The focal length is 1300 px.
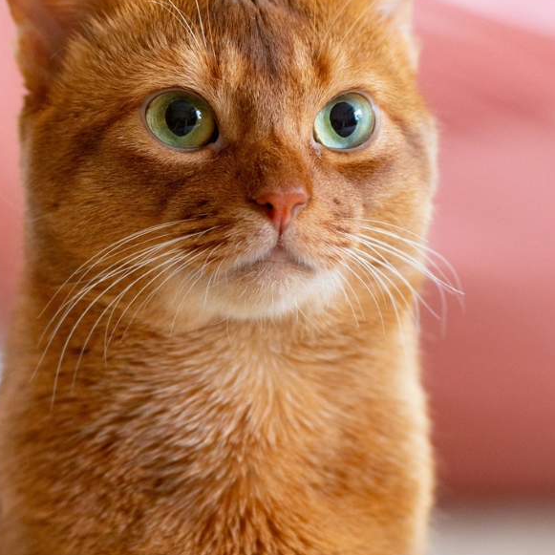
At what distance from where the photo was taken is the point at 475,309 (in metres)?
1.99

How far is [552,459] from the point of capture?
2.15 m

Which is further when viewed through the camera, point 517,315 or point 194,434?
point 517,315

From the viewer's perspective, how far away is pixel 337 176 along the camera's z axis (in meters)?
0.94

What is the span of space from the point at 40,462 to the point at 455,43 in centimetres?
123

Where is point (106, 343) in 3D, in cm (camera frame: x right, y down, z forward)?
(-12, 5, 94)

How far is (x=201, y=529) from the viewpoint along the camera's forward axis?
3.05ft

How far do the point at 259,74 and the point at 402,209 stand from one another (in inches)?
6.4

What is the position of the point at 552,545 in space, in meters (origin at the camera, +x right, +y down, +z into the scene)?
(0.45, 0.44, 2.16)

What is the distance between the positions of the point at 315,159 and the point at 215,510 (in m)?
0.26

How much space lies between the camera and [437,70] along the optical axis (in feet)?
6.45

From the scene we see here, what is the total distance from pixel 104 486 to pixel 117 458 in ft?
0.07

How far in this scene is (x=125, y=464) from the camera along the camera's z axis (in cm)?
93

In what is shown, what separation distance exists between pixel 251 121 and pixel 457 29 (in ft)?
3.75

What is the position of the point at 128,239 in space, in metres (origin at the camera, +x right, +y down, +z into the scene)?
(-0.10, -0.03, 0.90)

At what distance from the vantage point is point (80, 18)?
1002 millimetres

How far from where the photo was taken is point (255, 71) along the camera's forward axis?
36.2 inches

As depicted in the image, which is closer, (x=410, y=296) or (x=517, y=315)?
(x=410, y=296)

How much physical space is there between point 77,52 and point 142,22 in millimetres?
55

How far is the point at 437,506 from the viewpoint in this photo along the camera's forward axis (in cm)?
114

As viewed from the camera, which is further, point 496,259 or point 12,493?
point 496,259
